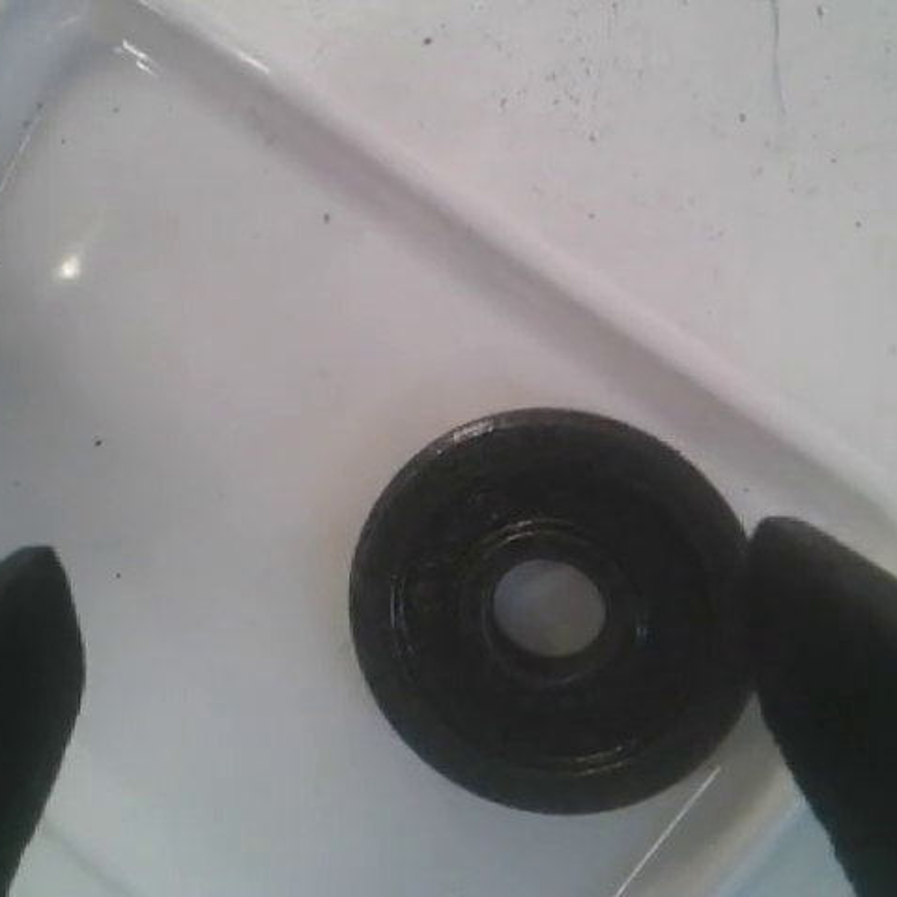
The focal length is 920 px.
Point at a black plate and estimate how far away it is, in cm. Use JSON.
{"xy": [550, 608], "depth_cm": 20.9}
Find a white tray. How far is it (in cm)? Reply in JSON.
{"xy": [167, 355], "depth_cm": 22.9}
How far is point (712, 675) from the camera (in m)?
0.20
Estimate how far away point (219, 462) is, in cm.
22.7
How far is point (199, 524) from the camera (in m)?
0.23
